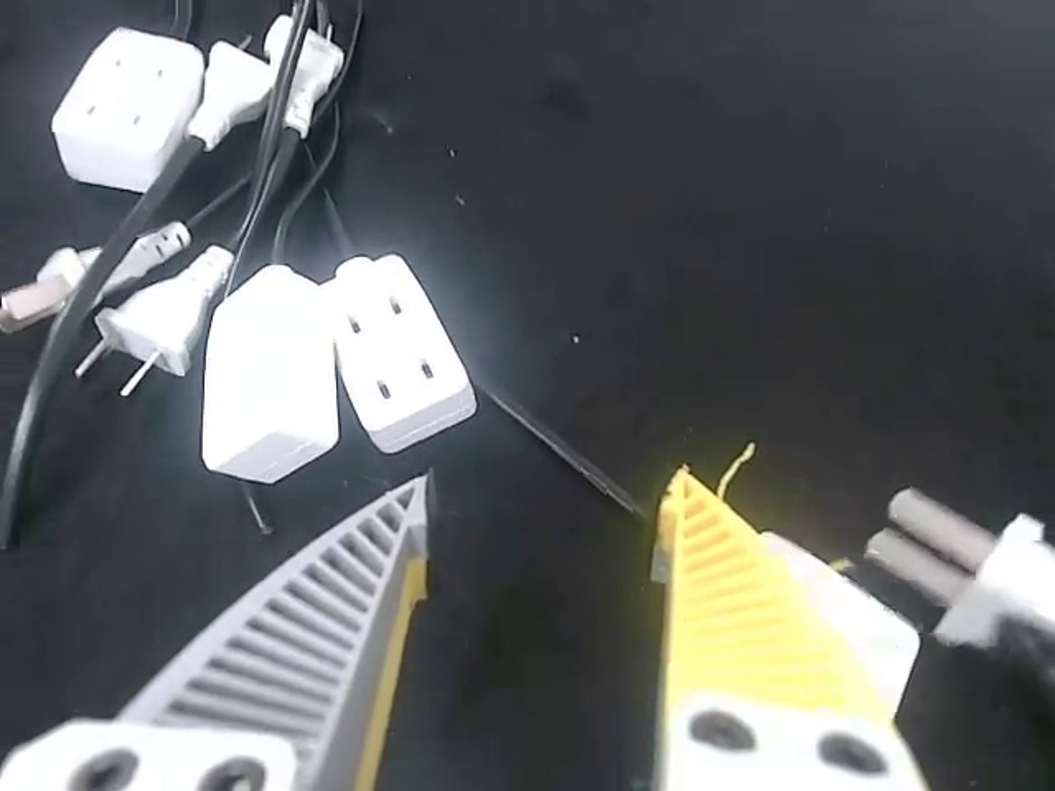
- How long is it, the plain white block? (in cm)
- 6.0 cm
- Any idea how wide the plain white block is? (in cm)
- 3.3 cm
- Taking depth into account, what's the distance between the white outlet socket at pixel (x=403, y=351) and the loose plug at pixel (x=149, y=325)? (in cm)
- 6.7 cm
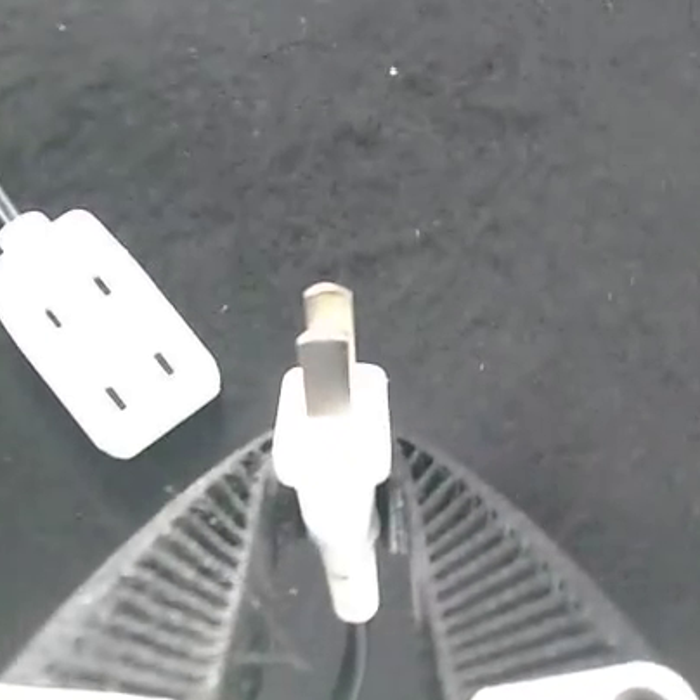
- How long is it, the outlet socket? (in cm)
- 5.9 cm
- Any idea how wide the outlet socket is? (in cm)
- 3.1 cm
- Taking depth into account, what's the distance between the outlet socket at pixel (x=101, y=350) and the two-prong plug at pixel (x=333, y=416)? (in cm)
- 7.9 cm
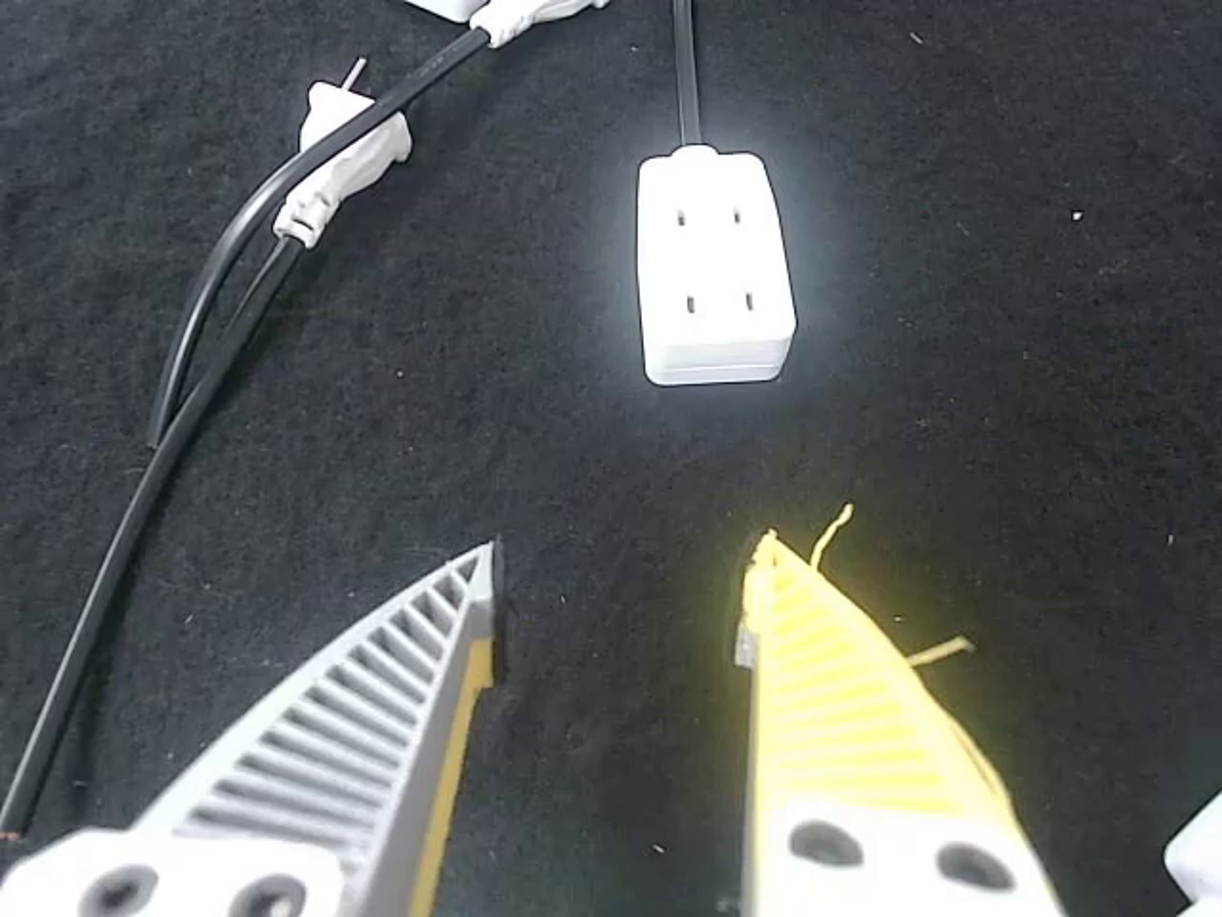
- Any idea how wide the white outlet block is? (in cm)
- 3.1 cm
- Taking depth into account, what's the distance between the loose plug at pixel (x=369, y=157) and the white outlet block at pixel (x=716, y=268)? (in cm)
- 8.5 cm
